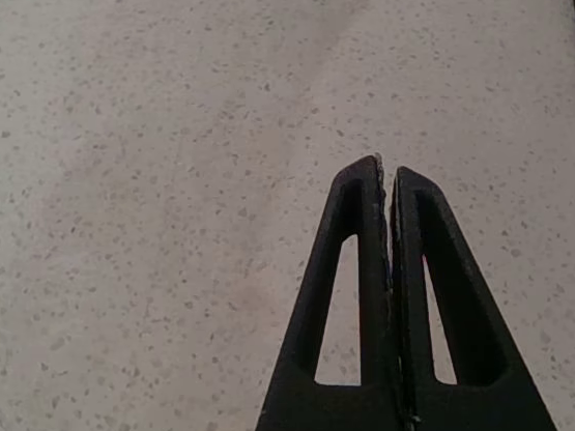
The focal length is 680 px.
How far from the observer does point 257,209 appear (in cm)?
27.7

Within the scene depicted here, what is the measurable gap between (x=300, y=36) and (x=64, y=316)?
0.16 meters

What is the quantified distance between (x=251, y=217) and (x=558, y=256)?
0.13 m

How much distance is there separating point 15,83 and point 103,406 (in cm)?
14.7

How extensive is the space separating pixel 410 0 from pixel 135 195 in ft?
0.52

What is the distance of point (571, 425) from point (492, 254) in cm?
7.1

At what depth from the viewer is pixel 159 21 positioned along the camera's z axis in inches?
12.23

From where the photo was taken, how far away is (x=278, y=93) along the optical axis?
0.30 metres

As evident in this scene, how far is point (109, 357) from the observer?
25.5 centimetres

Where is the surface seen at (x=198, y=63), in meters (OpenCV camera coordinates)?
(-0.040, -0.068, 0.302)

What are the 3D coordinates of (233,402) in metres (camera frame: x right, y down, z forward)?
(-0.020, 0.069, 0.249)

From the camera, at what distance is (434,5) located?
315mm

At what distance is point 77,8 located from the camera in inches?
12.32

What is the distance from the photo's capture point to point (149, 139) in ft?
0.95

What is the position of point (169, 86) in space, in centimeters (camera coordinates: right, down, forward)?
(-5.2, -5.7, 29.8)

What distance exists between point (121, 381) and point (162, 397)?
0.02 metres

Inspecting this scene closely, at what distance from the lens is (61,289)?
0.27 m

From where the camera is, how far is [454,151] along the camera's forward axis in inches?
11.28
